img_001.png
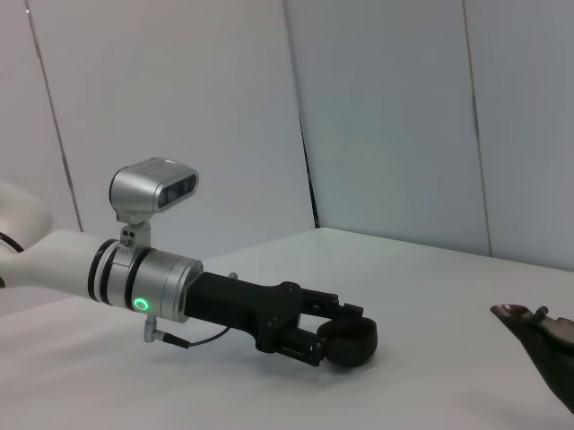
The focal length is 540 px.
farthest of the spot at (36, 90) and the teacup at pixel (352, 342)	spot at (36, 90)
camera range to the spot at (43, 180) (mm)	777
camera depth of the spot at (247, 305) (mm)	450
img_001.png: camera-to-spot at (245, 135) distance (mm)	918
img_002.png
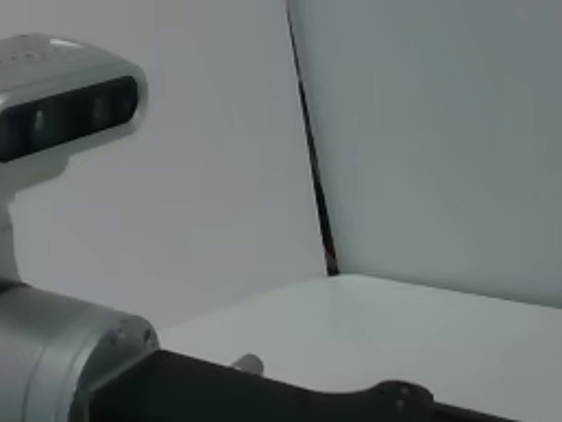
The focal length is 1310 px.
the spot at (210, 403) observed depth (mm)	381
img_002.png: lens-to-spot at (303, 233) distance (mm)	1003
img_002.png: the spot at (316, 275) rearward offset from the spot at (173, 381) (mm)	623
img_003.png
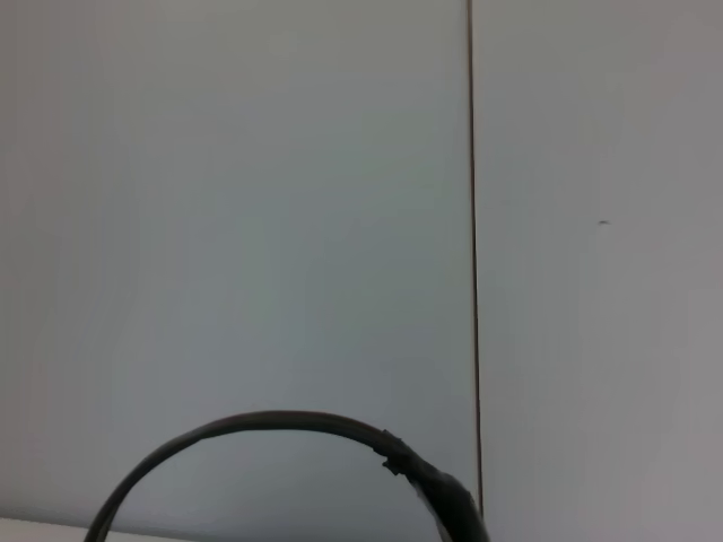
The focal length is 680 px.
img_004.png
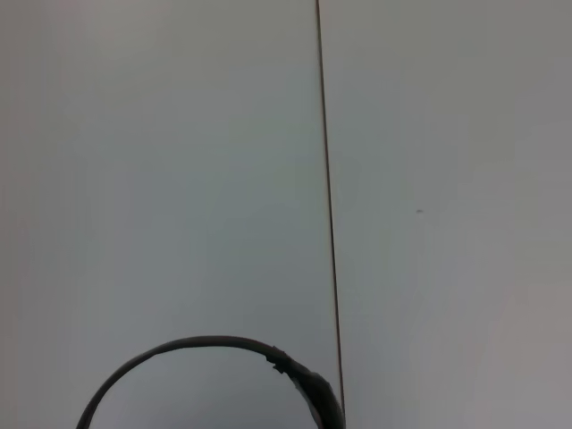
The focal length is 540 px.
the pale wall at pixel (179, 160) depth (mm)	477
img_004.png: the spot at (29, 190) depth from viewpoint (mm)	510
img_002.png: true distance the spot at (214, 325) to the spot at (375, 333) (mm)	142
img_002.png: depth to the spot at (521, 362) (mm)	724
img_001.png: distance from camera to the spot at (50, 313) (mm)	756
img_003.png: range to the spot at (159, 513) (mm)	482
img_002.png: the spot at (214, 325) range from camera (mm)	926
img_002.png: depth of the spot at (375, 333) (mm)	833
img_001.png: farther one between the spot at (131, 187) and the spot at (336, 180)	spot at (336, 180)
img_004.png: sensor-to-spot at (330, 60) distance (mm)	444
